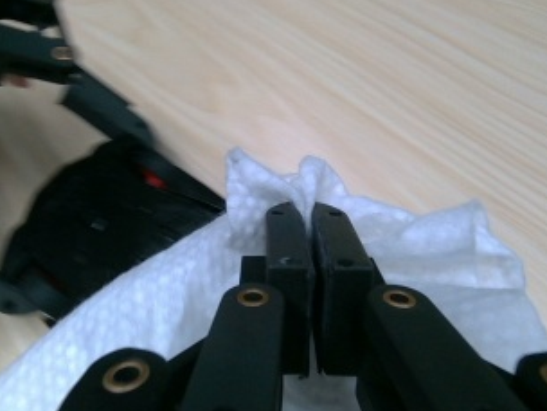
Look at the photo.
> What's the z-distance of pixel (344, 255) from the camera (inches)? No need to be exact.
The z-distance from the camera to pixel (344, 255) is 3 in.
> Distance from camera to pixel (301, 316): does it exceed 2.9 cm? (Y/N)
Y.
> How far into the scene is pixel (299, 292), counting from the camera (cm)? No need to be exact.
The estimated depth of pixel (299, 292) from the camera is 7 cm.
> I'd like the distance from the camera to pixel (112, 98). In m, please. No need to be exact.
The camera is separated from pixel (112, 98) by 0.15 m.
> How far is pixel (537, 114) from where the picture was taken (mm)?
Pixel (537, 114) appears at a camera distance of 198 mm.
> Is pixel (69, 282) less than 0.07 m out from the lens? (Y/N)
N.
